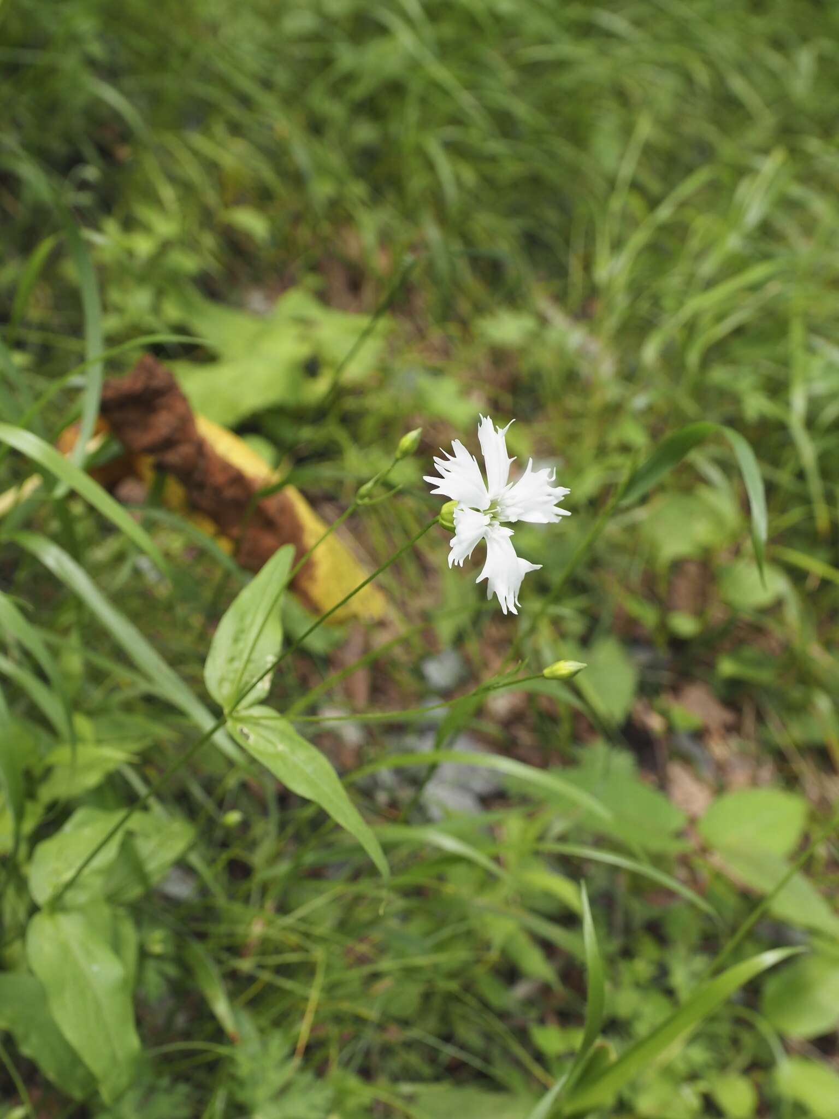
Measured from the camera, the grass blade near (495, 765) sits behind the green flower stem near (222, 718) by 3.8 cm.
Measured from the camera, the white flower near (495, 508) is 22.5 cm away.
Between the point at (142, 158) and the rusty brown object near (201, 469), the one that lies farther from the camera is the point at (142, 158).
Relative to the camera, the point at (483, 367) sits at a depth of 51.0 cm.
Seen from the camera, the point at (119, 142) lies at a depth of 47.6 cm.
Measured point to point, the point at (118, 434) and the point at (119, 142) are 19.7 cm apart.
Measured from the camera, the point at (118, 434) is 32.4 cm away.
